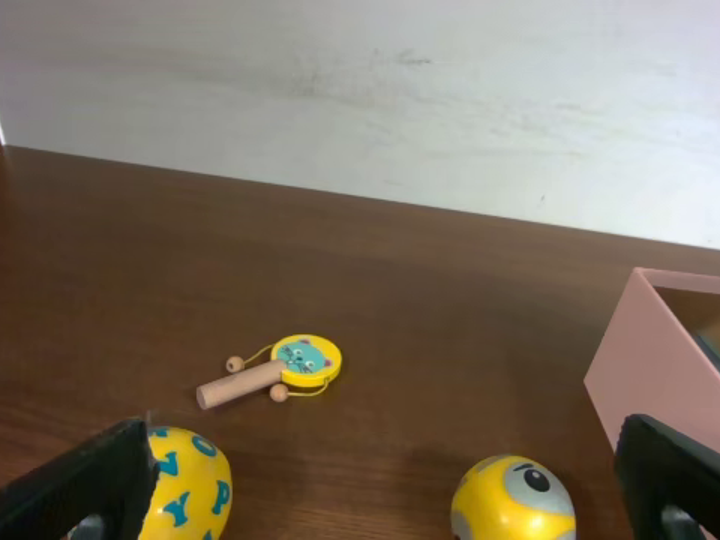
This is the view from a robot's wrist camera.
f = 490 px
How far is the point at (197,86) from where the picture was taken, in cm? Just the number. 59.5
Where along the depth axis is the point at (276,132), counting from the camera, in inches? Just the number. 24.0
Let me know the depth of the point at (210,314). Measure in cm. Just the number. 39.9
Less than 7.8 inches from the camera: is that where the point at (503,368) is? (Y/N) N
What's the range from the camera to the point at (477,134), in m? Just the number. 0.574
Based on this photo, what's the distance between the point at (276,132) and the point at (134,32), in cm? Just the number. 19.3
